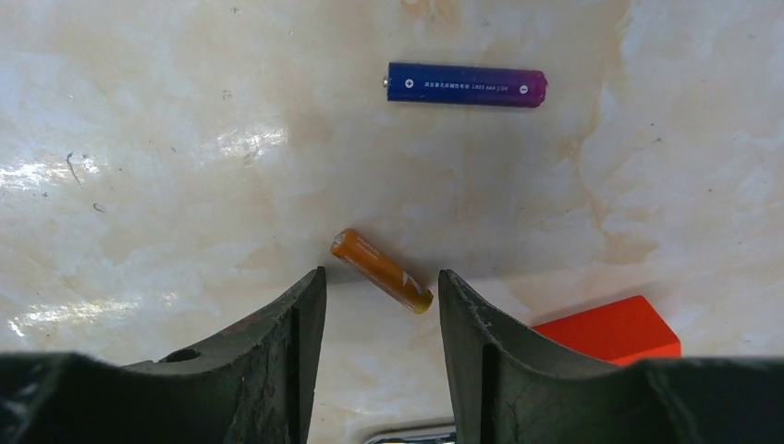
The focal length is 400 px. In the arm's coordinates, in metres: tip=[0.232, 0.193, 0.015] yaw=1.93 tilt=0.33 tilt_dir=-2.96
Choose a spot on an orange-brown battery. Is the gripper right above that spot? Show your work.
Orange-brown battery: pixel (352, 250)
Going straight down, the gripper lands at: (381, 279)
Gap right in the picture ≈ -0.010 m
Gap up in the picture ≈ 0.016 m
Picture right, in the arm's axes = (cos(yaw), sin(yaw)) = (cos(1.93), sin(1.93)) = (-0.352, 0.936)
Picture up, in the arm's axes = (-sin(yaw), cos(yaw)) = (-0.936, -0.352)
Move = gap right × picture right + gap up × picture up = -0.010 × (-0.352, 0.936) + 0.016 × (-0.936, -0.352) = (-0.011, -0.015) m
Goal = tip + move = (0.232, 0.193) + (-0.011, -0.015) = (0.221, 0.178) m
Distance to move = √((-0.011)² + (-0.015)²) = 0.019 m
Lined up (within 0.02 m)? 0.019 < 0.02, so yes
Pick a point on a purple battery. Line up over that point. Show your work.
Purple battery: pixel (434, 83)
Going straight down, the gripper lands at: (381, 279)
Gap right in the picture ≈ 0.014 m
Gap up in the picture ≈ 0.072 m
Picture right, in the arm's axes = (cos(yaw), sin(yaw)) = (cos(1.93), sin(1.93)) = (-0.352, 0.936)
Picture up, in the arm's axes = (-sin(yaw), cos(yaw)) = (-0.936, -0.352)
Move = gap right × picture right + gap up × picture up = 0.014 × (-0.352, 0.936) + 0.072 × (-0.936, -0.352) = (-0.072, -0.012) m
Goal = tip + move = (0.232, 0.193) + (-0.072, -0.012) = (0.160, 0.181) m
Distance to move = √((-0.072)² + (-0.012)²) = 0.073 m
Lined up before the move (within 0.02 m)? 0.073 ≥ 0.02, so no
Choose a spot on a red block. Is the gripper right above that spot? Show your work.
Red block: pixel (618, 332)
Going straight down, the gripper lands at: (381, 279)
Gap right in the picture ≈ 0.092 m
Gap up in the picture ≈ -0.021 m
Picture right, in the arm's axes = (cos(yaw), sin(yaw)) = (cos(1.93), sin(1.93)) = (-0.352, 0.936)
Picture up, in the arm's axes = (-sin(yaw), cos(yaw)) = (-0.936, -0.352)
Move = gap right × picture right + gap up × picture up = 0.092 × (-0.352, 0.936) + (-0.021) × (-0.936, -0.352) = (-0.013, 0.094) m
Goal = tip + move = (0.232, 0.193) + (-0.013, 0.094) = (0.219, 0.287) m
Distance to move = √((-0.013)² + 0.094²) = 0.095 m
Lined up (within 0.02 m)? 0.095 ≥ 0.02, so no
